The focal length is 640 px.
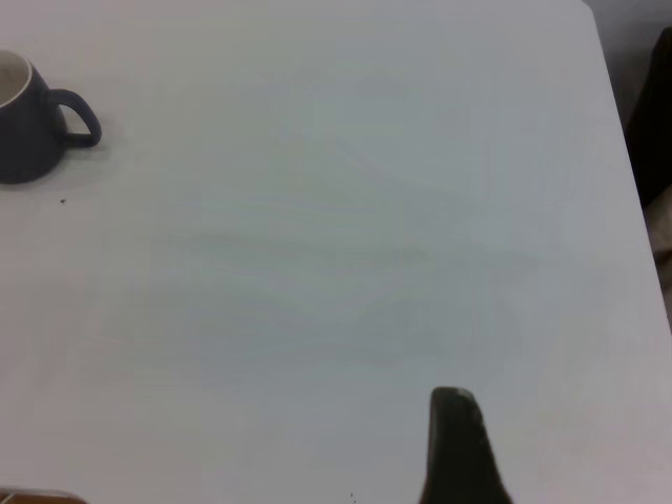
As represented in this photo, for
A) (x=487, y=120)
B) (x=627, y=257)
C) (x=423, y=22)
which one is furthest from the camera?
(x=423, y=22)

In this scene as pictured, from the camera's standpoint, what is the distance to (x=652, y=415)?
46.6 centimetres

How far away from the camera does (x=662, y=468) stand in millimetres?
447

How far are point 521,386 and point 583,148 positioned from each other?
9.50 inches

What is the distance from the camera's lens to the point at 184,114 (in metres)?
0.601

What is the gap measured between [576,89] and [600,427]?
1.080 ft

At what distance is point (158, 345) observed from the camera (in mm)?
488

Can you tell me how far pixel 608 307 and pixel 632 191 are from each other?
12.1 centimetres

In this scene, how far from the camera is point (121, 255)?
52.7cm

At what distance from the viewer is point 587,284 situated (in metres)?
0.518

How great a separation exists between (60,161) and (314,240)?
24.1cm

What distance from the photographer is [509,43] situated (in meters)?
0.652

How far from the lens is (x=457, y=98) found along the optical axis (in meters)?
0.615

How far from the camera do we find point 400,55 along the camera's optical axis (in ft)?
2.107

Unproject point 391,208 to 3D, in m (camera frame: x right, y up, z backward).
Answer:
(0.053, 0.042, -0.552)

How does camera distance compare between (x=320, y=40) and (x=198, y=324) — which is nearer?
(x=198, y=324)

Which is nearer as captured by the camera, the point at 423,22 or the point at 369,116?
the point at 369,116

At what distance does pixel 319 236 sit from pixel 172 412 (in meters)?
0.182

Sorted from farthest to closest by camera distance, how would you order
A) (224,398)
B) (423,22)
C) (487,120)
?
(423,22)
(487,120)
(224,398)

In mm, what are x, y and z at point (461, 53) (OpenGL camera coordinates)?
(131, 205, -644)

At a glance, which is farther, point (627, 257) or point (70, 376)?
point (627, 257)

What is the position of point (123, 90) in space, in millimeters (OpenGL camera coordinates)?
(-198, 159, -615)

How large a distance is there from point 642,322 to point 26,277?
1.598 ft
